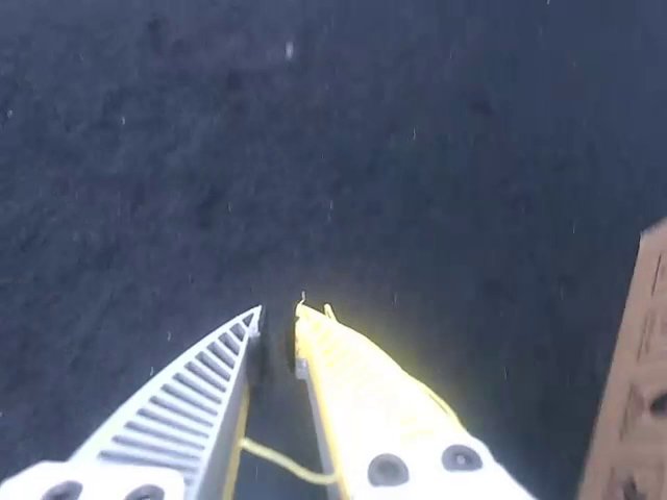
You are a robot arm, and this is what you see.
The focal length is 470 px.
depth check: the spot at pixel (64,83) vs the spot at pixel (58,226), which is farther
the spot at pixel (64,83)
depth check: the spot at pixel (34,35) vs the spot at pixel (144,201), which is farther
the spot at pixel (34,35)
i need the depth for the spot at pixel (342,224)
7.7 inches
